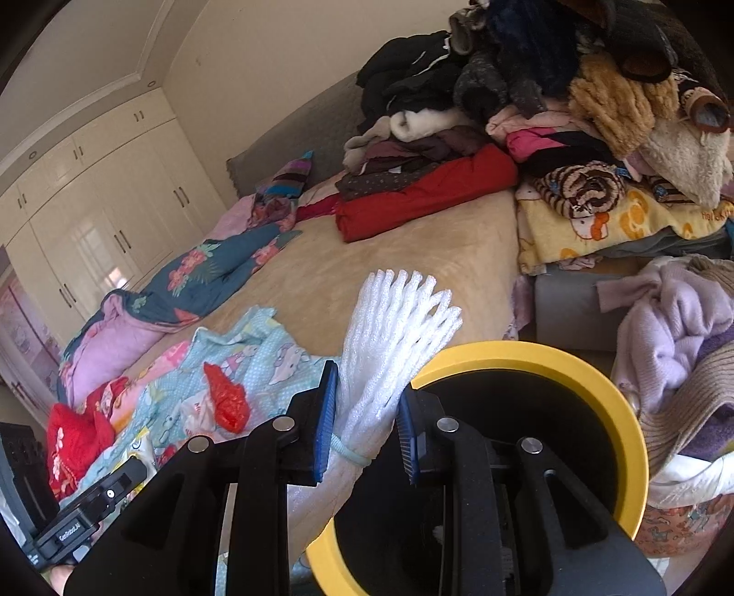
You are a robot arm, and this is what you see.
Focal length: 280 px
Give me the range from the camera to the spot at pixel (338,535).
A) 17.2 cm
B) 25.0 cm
A) 17.2 cm
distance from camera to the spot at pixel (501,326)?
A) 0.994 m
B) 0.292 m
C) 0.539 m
C) 0.539 m
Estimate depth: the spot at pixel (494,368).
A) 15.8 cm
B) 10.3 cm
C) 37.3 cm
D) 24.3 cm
D) 24.3 cm
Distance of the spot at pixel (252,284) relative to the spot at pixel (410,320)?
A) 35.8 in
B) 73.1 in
A) 35.8 in
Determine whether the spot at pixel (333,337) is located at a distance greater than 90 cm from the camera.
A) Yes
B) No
B) No
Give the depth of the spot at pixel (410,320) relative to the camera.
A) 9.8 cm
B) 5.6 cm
A) 9.8 cm
